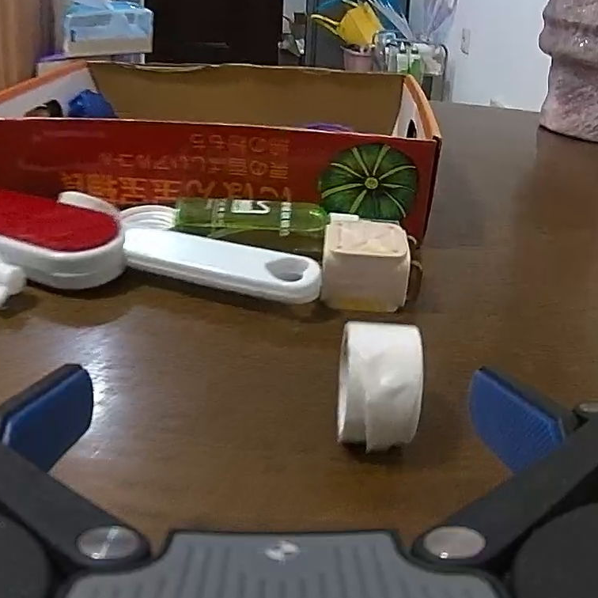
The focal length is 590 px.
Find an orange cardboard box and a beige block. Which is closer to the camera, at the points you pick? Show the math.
Orange cardboard box: at (196, 168), depth ≈ 34.7 cm
Beige block: at (364, 266), depth ≈ 27.8 cm
Depths: 27.8 < 34.7
Closer to the camera: beige block
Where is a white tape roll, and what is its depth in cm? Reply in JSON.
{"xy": [380, 397], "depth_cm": 18.5}
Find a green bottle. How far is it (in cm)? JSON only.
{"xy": [251, 219], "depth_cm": 31.9}
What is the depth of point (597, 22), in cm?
56.3
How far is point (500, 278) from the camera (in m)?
0.324
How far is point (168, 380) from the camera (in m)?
0.235
